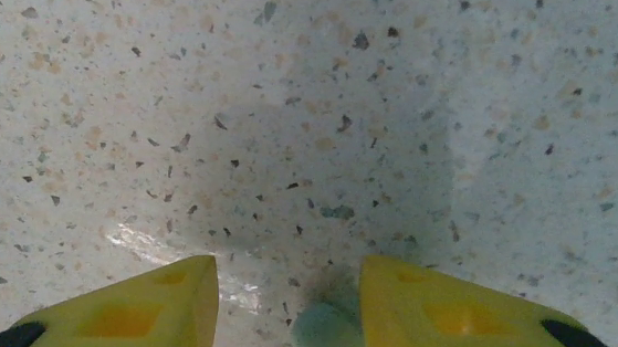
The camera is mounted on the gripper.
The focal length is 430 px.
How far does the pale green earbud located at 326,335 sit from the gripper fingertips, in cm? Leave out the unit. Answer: 1.6
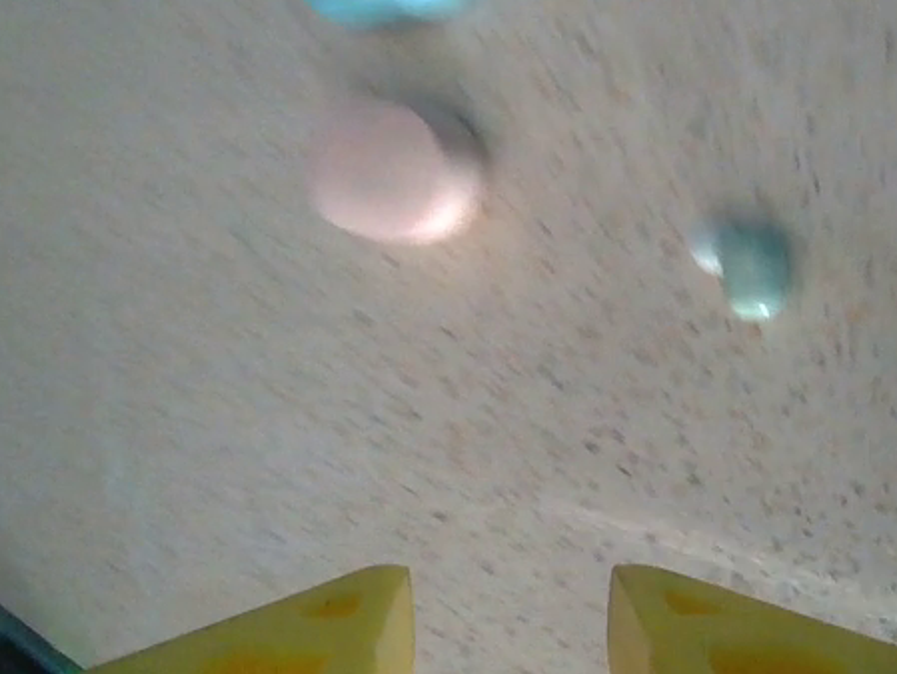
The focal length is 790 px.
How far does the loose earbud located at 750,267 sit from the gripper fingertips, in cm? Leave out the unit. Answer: 11.5
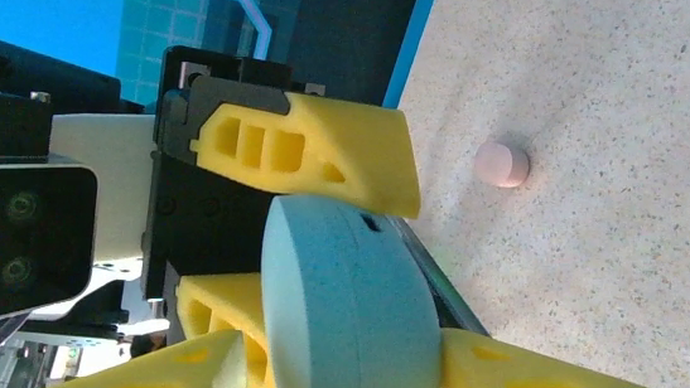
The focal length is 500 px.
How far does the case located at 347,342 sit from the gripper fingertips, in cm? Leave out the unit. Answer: 1.7
